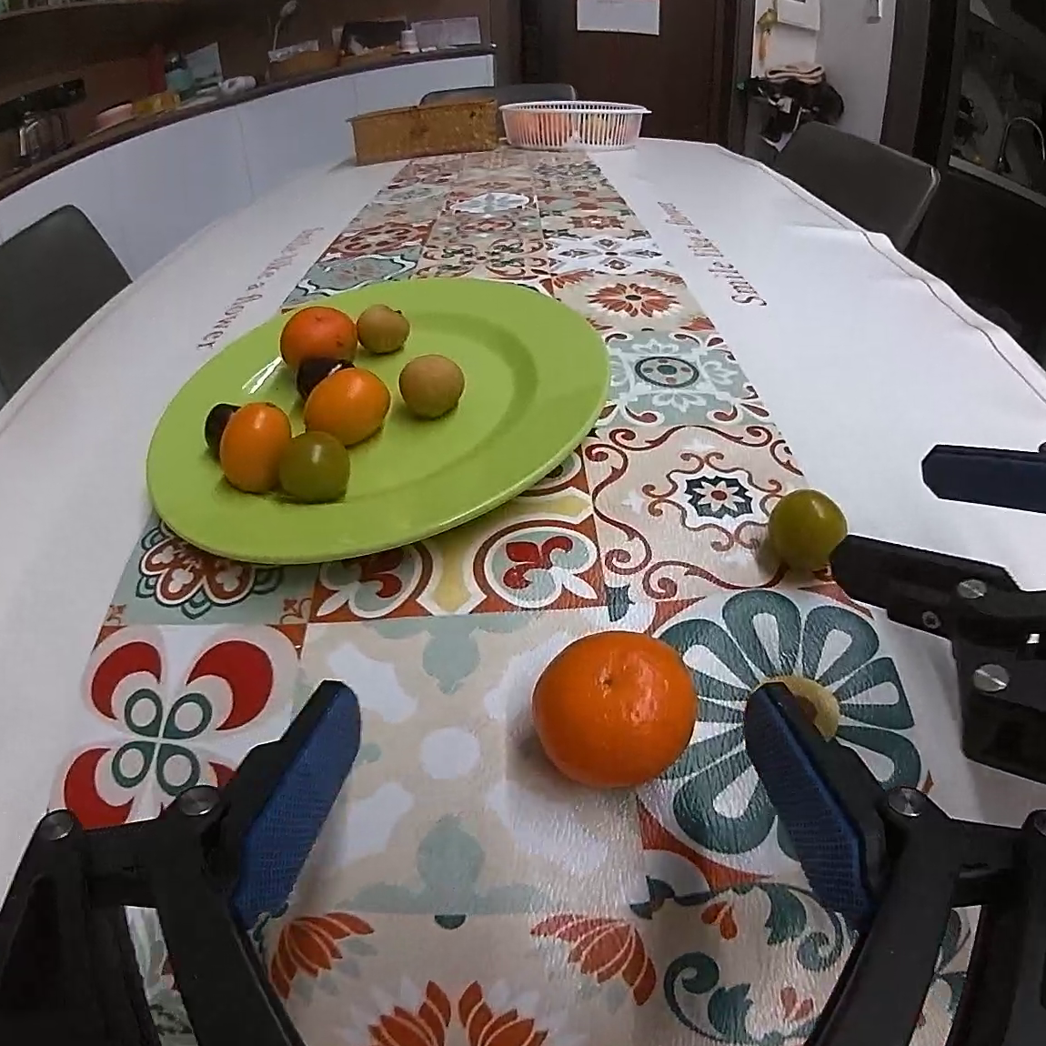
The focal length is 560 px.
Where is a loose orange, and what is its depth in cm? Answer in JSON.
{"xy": [614, 707], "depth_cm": 12.0}
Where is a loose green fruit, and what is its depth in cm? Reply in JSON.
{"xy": [808, 528], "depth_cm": 17.2}
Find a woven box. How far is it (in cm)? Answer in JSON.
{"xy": [423, 132], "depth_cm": 75.3}
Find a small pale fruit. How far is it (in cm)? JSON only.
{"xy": [819, 701], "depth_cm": 14.8}
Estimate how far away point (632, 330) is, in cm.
29.8
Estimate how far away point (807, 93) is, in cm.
134.6
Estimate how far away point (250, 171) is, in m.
1.435
